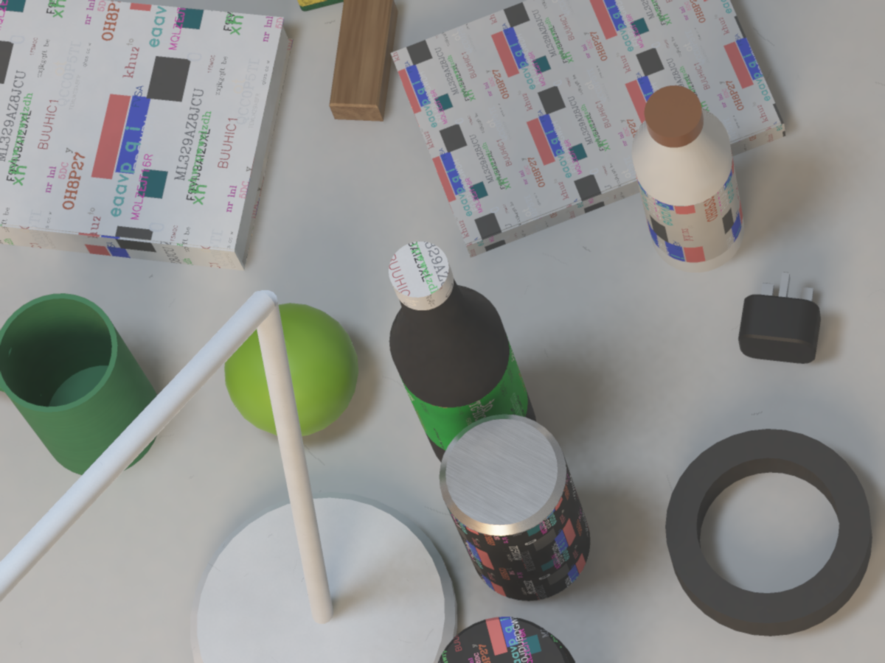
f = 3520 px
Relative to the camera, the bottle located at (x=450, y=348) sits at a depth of 1.8 m.
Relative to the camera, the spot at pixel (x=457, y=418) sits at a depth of 1.8 m.
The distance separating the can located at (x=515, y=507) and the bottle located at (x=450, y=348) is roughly 0.1 m.
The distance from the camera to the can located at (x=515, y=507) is 1.8 m.
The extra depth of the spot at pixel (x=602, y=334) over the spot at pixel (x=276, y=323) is 0.3 m.
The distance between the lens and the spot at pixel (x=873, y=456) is 1.9 m.
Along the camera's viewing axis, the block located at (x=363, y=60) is 2.0 m out.
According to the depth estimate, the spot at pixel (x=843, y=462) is 1.9 m from the camera.
